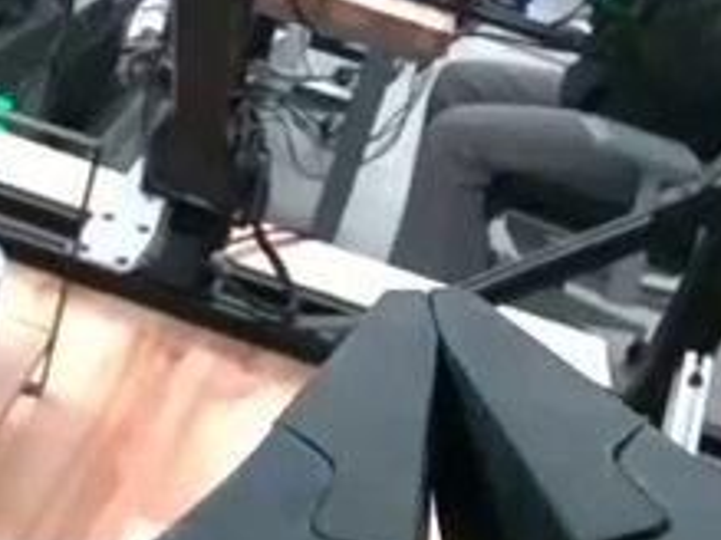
Along the camera's viewing axis, pixel [324, 64] is 2235 mm out.
The z-distance from the camera to pixel [449, 225] is 2117 mm.
From the viewpoint of this photo, pixel [413, 479] is 69 mm away.
From the viewpoint, pixel [60, 258] is farther than pixel [169, 505] by approximately 162 mm.
Pixel [232, 70] sits 654 mm from the camera.
